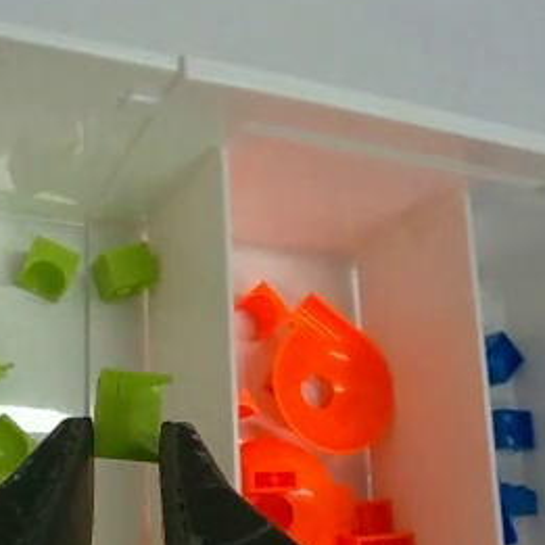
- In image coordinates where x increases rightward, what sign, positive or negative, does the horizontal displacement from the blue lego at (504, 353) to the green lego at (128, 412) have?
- Negative.
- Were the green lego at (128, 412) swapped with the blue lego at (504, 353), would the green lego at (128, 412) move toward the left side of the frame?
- No.
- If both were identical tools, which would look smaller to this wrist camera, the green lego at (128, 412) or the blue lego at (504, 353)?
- The blue lego.
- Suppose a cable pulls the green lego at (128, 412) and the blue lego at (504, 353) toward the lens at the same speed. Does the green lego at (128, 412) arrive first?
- Yes.
